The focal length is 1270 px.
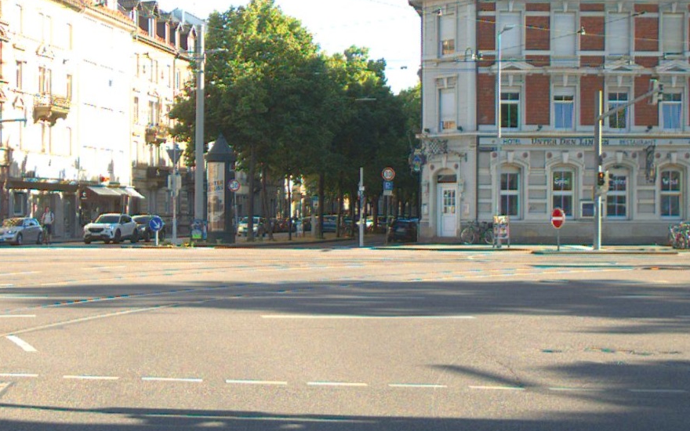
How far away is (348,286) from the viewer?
74.5 ft

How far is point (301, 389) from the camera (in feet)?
34.2

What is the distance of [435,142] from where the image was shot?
60214 millimetres

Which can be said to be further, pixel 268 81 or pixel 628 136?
pixel 268 81

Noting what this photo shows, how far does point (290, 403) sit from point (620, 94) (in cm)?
5293

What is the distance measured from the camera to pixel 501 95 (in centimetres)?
5977

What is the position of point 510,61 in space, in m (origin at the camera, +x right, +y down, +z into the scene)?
(7.49, -6.68, 58.66)

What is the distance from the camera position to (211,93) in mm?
68346

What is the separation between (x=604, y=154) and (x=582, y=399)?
50.4 m

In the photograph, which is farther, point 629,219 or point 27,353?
point 629,219

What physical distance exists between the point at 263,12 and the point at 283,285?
161ft

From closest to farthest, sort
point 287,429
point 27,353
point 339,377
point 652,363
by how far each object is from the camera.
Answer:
point 287,429, point 339,377, point 27,353, point 652,363

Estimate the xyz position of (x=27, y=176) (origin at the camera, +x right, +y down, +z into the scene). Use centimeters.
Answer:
(-1968, -229, 7701)

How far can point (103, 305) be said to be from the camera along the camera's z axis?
58.6ft

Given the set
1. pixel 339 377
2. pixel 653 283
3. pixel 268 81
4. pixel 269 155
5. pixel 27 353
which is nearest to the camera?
pixel 339 377

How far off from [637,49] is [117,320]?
1884 inches

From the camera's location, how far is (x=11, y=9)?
74.9 meters

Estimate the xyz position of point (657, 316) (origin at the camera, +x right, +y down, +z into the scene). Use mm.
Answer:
(4235, 1322, 17866)

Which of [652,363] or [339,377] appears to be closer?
[339,377]

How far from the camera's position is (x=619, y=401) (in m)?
10.3

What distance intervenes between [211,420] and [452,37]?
5213cm

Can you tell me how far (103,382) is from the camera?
33.7ft

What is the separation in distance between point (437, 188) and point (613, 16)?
1097 centimetres
